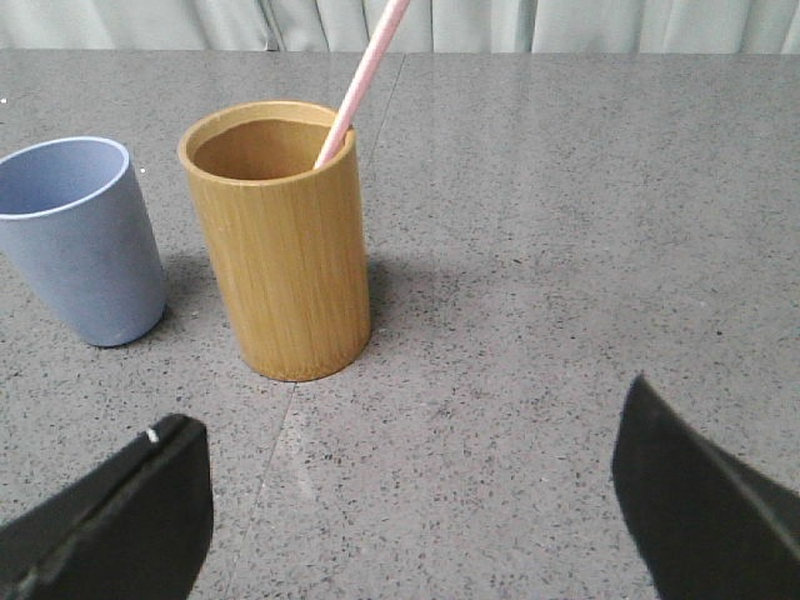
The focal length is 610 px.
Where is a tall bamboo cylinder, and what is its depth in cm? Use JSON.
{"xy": [285, 244], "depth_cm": 28.3}
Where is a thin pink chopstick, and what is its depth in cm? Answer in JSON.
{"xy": [364, 81], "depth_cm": 28.5}
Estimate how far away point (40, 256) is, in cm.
31.2
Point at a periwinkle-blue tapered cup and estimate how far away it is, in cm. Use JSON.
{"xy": [79, 239], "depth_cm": 31.0}
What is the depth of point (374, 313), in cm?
38.4
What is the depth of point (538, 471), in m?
0.298
